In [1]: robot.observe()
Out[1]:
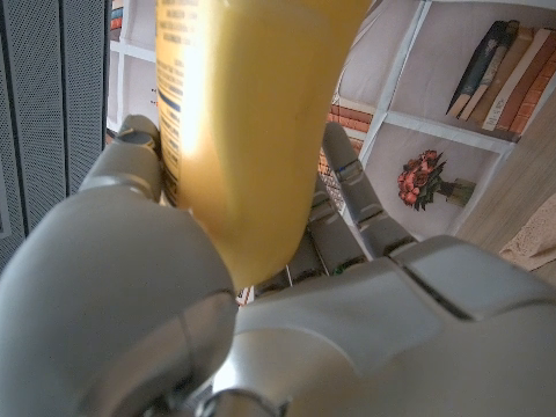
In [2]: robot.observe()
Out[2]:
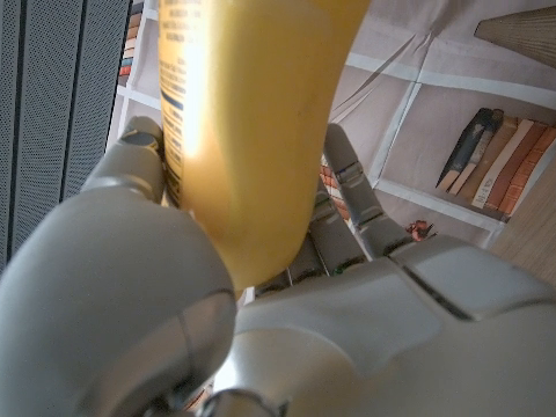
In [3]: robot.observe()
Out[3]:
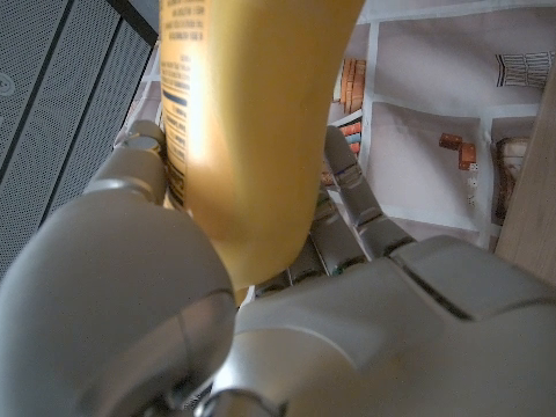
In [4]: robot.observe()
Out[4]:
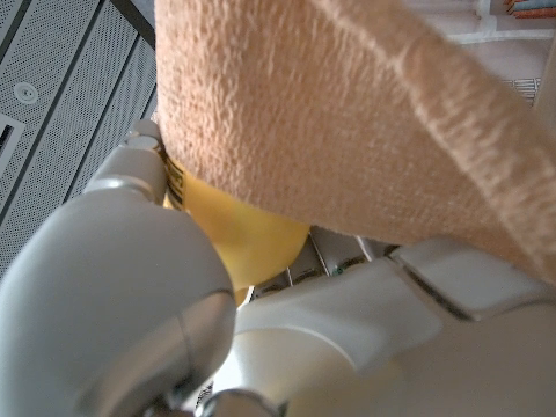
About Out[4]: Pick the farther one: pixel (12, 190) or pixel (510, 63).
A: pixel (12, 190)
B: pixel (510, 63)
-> A
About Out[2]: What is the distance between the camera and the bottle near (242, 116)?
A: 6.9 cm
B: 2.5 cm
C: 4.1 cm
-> A
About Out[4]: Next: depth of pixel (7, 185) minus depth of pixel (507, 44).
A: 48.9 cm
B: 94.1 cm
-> A
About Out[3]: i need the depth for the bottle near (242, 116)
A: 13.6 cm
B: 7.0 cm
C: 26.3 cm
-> B
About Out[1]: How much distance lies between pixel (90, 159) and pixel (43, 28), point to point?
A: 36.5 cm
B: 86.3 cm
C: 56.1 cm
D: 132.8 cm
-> C
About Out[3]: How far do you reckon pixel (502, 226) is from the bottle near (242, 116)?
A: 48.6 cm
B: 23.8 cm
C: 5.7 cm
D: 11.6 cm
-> A
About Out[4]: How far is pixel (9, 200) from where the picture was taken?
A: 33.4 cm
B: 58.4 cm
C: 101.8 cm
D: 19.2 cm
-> C
